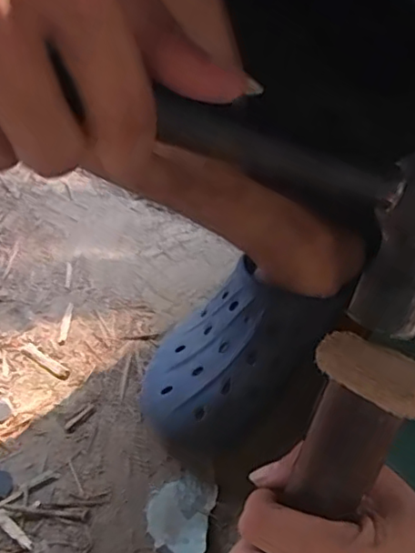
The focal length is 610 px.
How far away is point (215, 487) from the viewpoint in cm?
47.2

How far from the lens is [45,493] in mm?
478

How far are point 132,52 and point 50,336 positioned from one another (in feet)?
1.443

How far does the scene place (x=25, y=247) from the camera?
2.104ft

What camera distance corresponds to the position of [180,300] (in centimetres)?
59.6

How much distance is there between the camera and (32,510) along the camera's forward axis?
0.470m

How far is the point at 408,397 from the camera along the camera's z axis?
0.214m

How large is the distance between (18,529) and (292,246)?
0.993 feet

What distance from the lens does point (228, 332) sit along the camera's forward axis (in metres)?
0.489

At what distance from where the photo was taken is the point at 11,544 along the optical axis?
45.4 centimetres

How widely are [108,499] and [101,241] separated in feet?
0.895

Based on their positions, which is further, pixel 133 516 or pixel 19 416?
pixel 19 416

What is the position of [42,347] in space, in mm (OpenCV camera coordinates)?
(-150, 67, 564)

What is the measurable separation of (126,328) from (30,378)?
3.82 inches

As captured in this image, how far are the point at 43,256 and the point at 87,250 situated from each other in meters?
0.044

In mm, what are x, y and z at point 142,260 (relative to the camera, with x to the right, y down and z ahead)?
(-65, -14, 631)

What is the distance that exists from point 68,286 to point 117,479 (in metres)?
0.206

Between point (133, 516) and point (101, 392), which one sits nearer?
point (133, 516)

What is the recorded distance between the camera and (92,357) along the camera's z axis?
55.6 centimetres

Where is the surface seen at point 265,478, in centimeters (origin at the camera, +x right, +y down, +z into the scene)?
(2.7, 9.5, 27.4)
